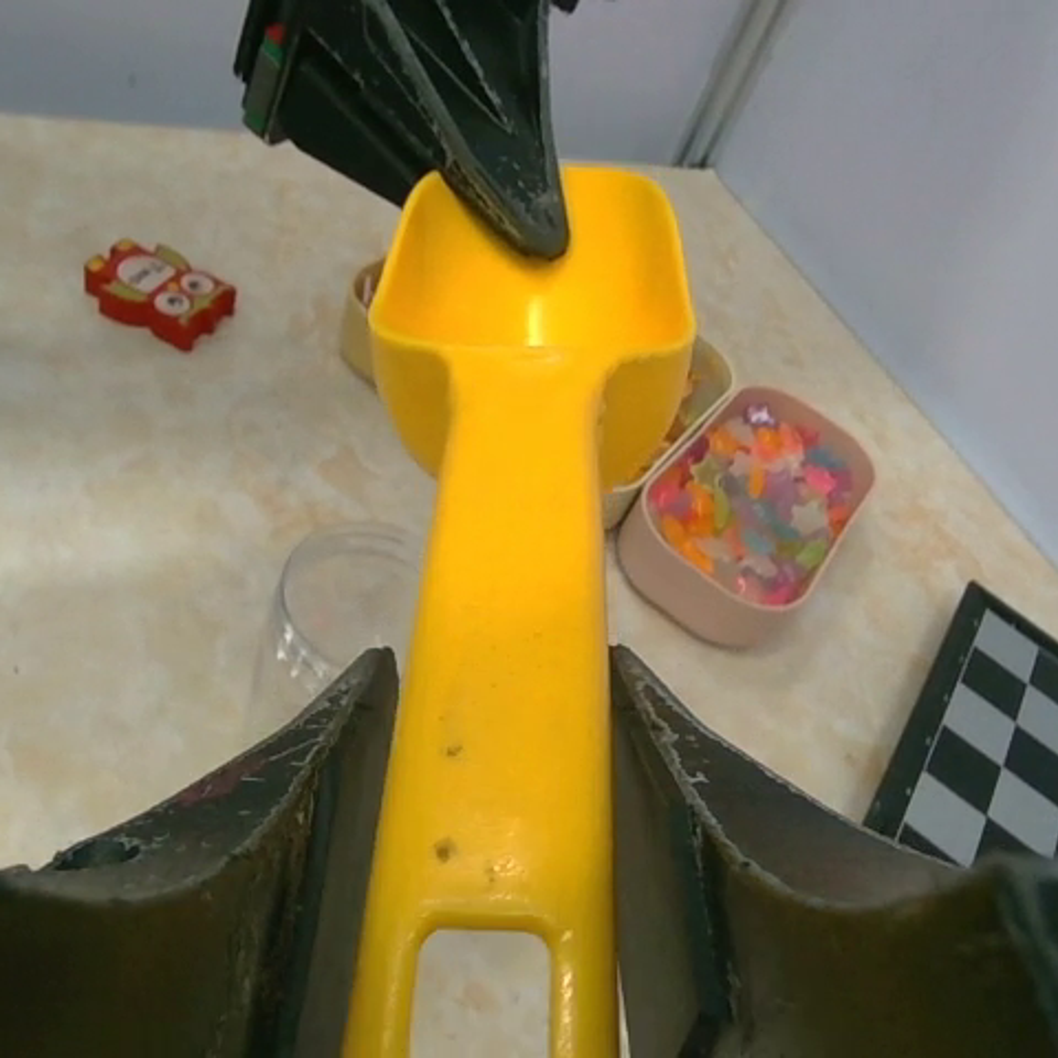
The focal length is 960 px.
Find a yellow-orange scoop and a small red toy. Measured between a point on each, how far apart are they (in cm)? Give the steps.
Yellow-orange scoop: at (585, 362), depth ~ 16.7 cm
Small red toy: at (157, 296), depth ~ 50.9 cm
Difference in the image plane ~ 22.9 cm
Depth difference = 50.9 - 16.7 = 34.2 cm
Total distance = sqrt(difference in the image plane**2 + depth difference**2) = sqrt(22.9**2 + 34.2**2) = 41.2 cm
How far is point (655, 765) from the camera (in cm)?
9.9
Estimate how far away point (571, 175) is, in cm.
23.8
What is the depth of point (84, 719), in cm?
36.8
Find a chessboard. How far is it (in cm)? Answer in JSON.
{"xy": [1041, 770], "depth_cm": 48.9}
